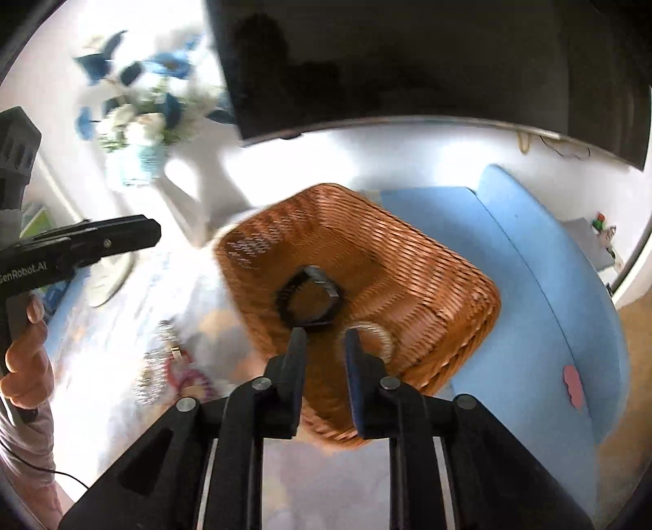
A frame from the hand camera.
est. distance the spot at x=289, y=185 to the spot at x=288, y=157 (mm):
52
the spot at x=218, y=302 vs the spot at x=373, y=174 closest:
spot at x=218, y=302
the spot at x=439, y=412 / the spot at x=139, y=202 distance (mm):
593
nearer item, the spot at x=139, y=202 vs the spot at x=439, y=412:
spot at x=439, y=412
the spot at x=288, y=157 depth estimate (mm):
383
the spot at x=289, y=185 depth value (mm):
420
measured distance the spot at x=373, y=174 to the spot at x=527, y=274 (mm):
295
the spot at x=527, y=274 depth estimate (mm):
255
